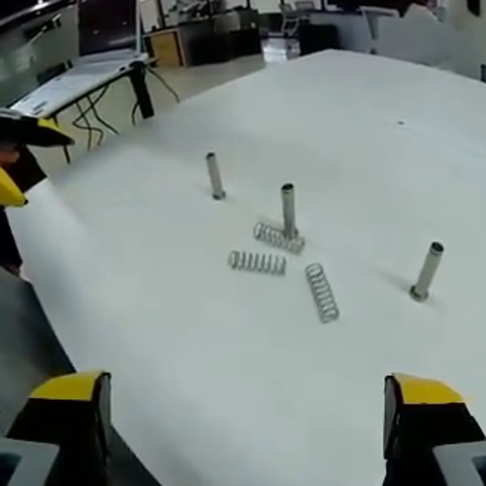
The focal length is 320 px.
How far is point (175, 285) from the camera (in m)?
0.291
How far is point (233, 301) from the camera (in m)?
0.268
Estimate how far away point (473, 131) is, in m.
0.441
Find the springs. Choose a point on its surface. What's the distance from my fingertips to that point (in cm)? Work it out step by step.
Where the fingertips would meet: pixel (249, 386), depth ≈ 12.5 cm
Springs: pixel (257, 263), depth ≈ 29.5 cm
Forward = object depth − fingertip depth = 29.5 − 12.5 = 17.0 cm
Right of the fingertips ≈ 1.2 cm
Down from the fingertips ≈ -4.2 cm
Distance = √(forward² + right² + down²) = √(17.0² + 1.2² + (-4.2)²) = 17.6 cm
